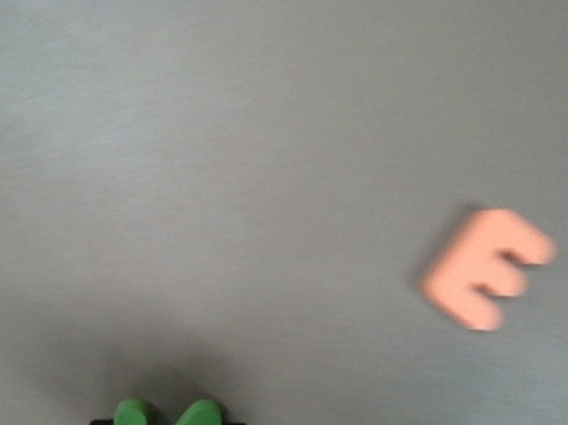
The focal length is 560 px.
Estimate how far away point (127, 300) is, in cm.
16.3
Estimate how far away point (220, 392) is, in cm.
16.3
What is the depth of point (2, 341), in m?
0.16
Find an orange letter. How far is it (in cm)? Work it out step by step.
Pixel: (475, 267)
Edges: (452, 315), (524, 220)
Size in pixels = sqrt((524 - 452)^2 + (315 - 220)^2) = 119 px
Physical size: about 3.3 cm
Distance from the camera = focal length * physical size / size in pixels = 560 * 3.3 / 119 = 15.5 cm
